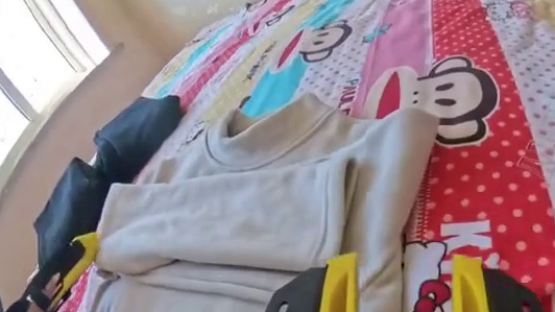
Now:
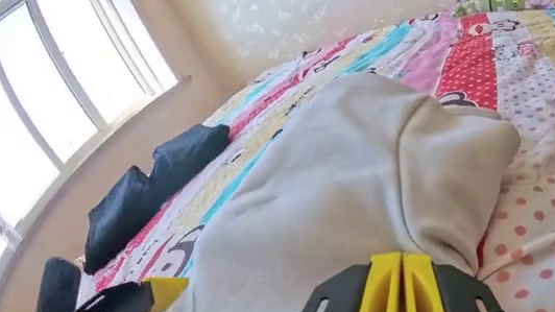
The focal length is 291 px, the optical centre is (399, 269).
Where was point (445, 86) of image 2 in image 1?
[443, 47]
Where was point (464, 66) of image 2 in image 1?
[457, 24]
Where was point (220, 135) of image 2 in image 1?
[171, 108]
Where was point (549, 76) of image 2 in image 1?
[554, 46]
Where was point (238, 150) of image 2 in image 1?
[198, 125]
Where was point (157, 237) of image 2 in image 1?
[120, 244]
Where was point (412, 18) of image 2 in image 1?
out of view
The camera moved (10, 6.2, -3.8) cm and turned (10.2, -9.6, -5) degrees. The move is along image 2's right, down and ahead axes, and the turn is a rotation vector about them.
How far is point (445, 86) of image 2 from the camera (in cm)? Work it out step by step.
Same point in image 1: (443, 47)
Lens distortion: too large to triangulate
Depth by eye ≈ 54.3 cm
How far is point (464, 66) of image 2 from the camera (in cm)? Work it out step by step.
Same point in image 1: (457, 24)
Lens distortion: too large to triangulate
Depth by eye ≈ 58.6 cm
